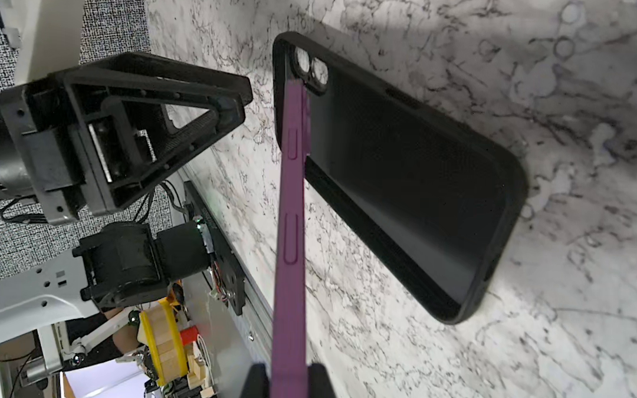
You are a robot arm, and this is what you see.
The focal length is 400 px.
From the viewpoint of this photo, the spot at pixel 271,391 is eight centimetres away.
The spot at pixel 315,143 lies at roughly twenty-two centimetres from the camera.
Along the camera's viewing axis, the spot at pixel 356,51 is eighteen centimetres out.
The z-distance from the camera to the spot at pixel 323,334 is twenty-nine centimetres.
